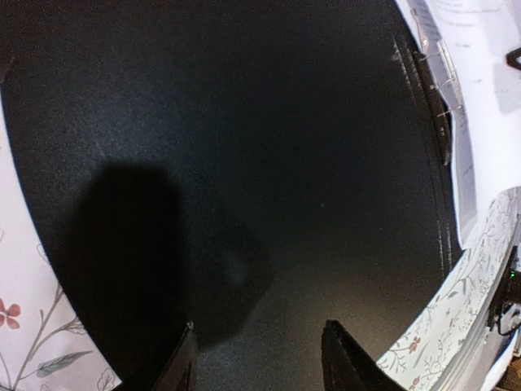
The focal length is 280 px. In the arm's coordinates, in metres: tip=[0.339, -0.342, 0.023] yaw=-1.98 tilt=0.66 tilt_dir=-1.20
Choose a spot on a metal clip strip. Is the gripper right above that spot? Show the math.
Metal clip strip: pixel (435, 98)
Spot straight below the gripper: (235, 314)
Offset right in the image ~ 0.182 m
Offset up in the image ~ 0.133 m
Image right, in the arm's axes = (cos(yaw), sin(yaw)) = (cos(-1.98), sin(-1.98)) = (-0.398, -0.917)
Image up, in the arm's axes = (-sin(yaw), cos(yaw)) = (0.917, -0.398)
Move = offset right * image right + offset up * image up = 0.182 * (-0.398, -0.917) + 0.133 * (0.917, -0.398) = (0.050, -0.220) m
Goal = tip + move = (0.339, -0.342) + (0.050, -0.220) = (0.389, -0.562) m
Length of the move = sqrt(0.050**2 + (-0.220)**2) = 0.226 m
Lined up (within 0.02 m)? 0.226 >= 0.02, so no
